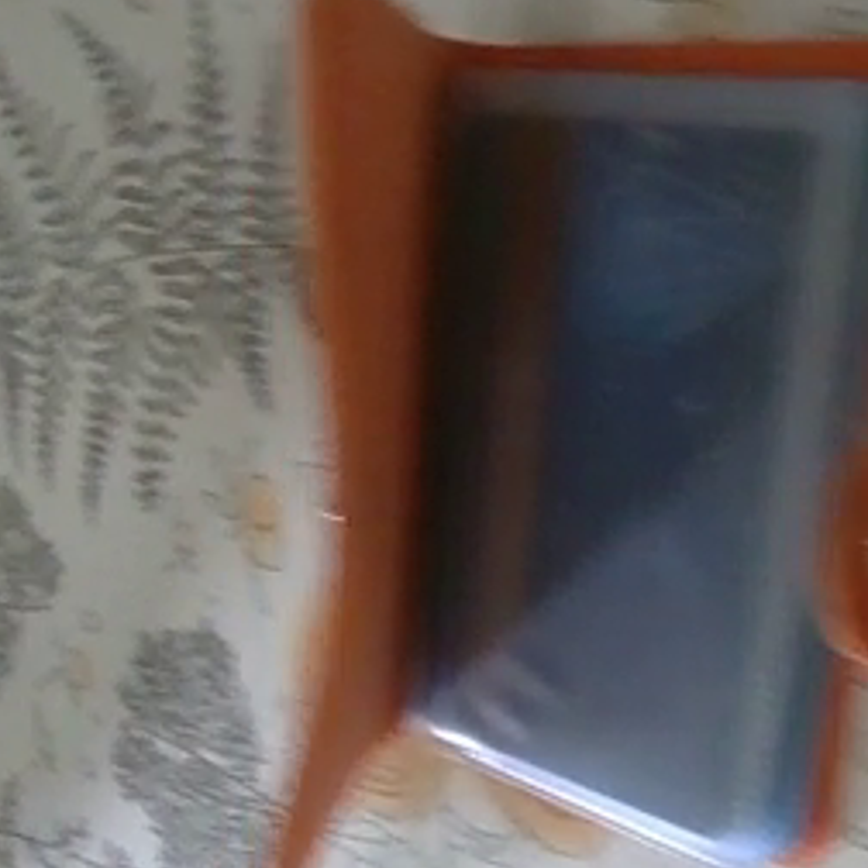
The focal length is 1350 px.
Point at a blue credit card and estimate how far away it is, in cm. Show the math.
Position in the image: (663, 246)
Edge pixels: (607, 816), (683, 79)
Size in pixels = sqrt((683 - 607)**2 + (816 - 79)**2) = 741 px
Physical size ~ 9.6 cm
Depth = focal length * physical size / size in pixels = 1350 * 9.6 / 741 = 17.5 cm
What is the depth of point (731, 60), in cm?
16.4
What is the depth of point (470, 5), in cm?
19.2
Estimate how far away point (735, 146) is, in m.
0.158
